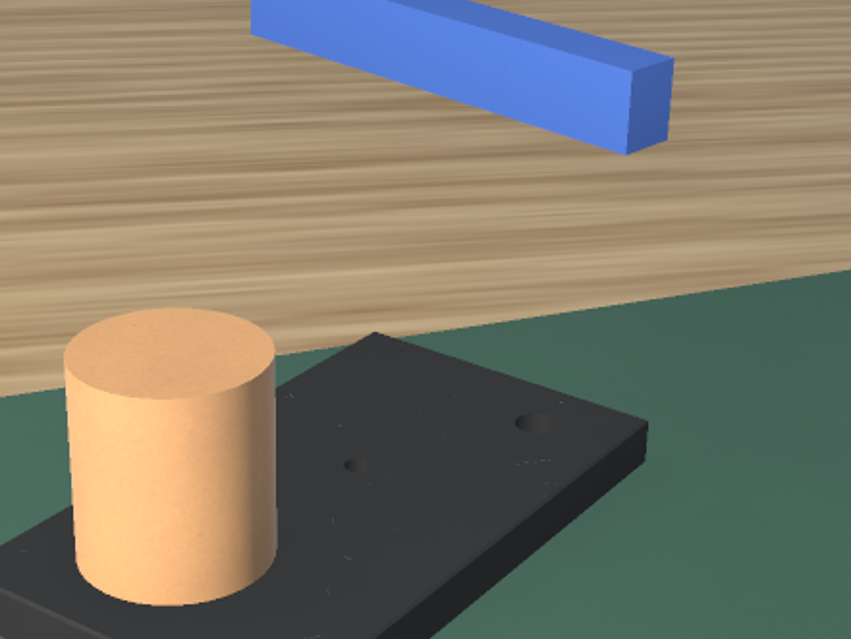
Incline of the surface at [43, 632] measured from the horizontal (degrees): 90
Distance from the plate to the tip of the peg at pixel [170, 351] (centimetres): 3.6
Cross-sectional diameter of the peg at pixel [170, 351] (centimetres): 3.2
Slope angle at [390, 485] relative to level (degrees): 0
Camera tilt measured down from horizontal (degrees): 25
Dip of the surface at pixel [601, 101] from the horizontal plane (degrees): 90
